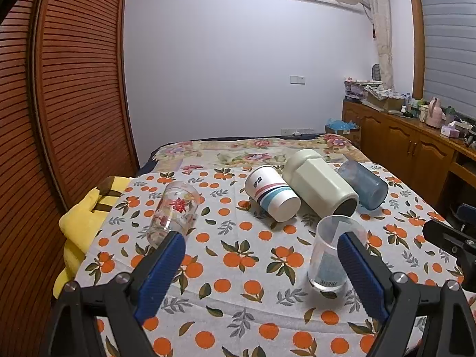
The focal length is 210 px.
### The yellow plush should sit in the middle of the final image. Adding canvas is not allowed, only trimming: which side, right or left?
right

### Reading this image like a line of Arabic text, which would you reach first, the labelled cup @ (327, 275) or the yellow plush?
the labelled cup

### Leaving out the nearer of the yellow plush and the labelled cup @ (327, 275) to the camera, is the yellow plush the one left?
yes

